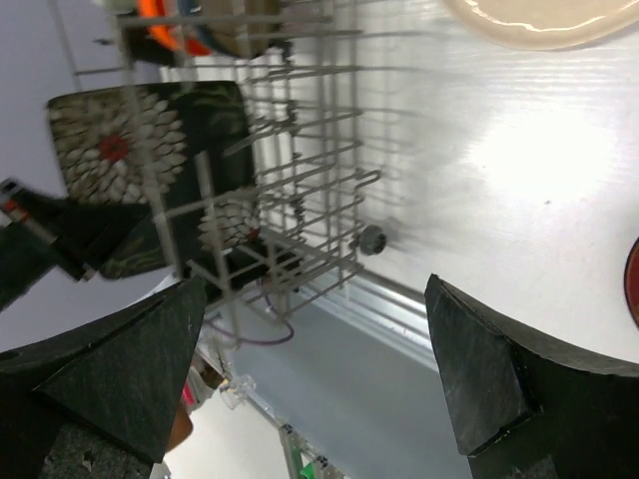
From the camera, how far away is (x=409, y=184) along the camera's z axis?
41.2 cm

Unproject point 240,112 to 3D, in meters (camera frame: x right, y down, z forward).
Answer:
(-0.098, -0.140, 0.437)

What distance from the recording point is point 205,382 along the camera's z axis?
1660mm

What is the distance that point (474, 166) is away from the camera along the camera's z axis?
35.2 cm

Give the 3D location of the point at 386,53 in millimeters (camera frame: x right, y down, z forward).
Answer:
(57, -176, 373)

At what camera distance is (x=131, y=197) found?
0.405 m

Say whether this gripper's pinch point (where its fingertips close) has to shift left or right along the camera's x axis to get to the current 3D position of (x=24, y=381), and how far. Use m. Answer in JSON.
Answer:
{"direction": "left", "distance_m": 0.043}

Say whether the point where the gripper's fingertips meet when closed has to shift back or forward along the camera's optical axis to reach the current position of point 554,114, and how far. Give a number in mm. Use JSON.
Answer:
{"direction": "forward", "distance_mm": 140}

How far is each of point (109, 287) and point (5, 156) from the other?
0.300 m

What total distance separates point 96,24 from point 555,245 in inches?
30.89

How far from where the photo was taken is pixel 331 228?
0.530 meters

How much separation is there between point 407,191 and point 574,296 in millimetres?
182

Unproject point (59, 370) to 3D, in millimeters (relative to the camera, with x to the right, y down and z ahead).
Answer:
(-48, 24, 70)

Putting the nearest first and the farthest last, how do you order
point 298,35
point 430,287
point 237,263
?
1. point 430,287
2. point 298,35
3. point 237,263

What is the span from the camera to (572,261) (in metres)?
0.319

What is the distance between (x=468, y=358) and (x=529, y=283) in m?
0.292

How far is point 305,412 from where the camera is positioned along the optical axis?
83.5 centimetres

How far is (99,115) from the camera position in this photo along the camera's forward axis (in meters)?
0.363

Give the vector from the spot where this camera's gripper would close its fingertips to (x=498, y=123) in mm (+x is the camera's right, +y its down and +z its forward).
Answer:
(147, -113, 173)

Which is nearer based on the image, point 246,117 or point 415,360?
point 246,117

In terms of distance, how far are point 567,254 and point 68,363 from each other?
13.75 inches

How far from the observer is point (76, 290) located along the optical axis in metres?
0.762

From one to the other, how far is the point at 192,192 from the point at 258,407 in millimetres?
789

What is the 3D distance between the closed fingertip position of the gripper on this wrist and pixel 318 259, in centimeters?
42.9

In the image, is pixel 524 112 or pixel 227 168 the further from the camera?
pixel 227 168

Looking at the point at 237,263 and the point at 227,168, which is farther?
the point at 237,263

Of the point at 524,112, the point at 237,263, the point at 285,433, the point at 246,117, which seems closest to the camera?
the point at 524,112
